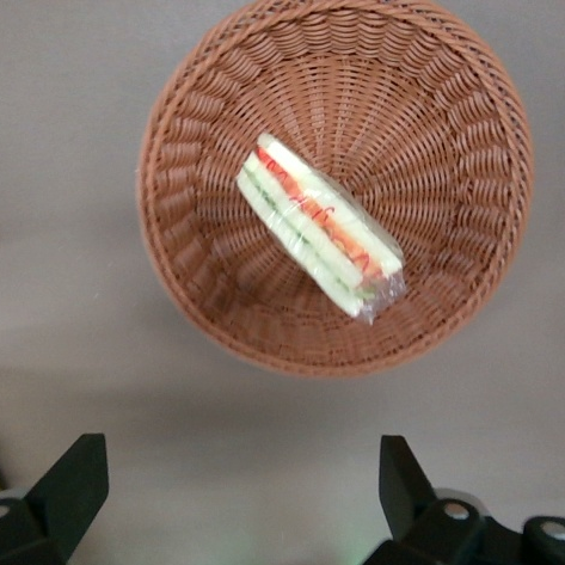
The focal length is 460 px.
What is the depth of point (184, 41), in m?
0.351
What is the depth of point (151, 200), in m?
0.340
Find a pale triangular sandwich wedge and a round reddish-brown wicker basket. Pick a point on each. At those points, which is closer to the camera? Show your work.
Pale triangular sandwich wedge: pixel (320, 231), depth ≈ 31.0 cm
Round reddish-brown wicker basket: pixel (459, 299), depth ≈ 38.2 cm
Depths: 31.0 < 38.2
Closer to the camera: pale triangular sandwich wedge
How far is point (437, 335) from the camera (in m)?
0.385
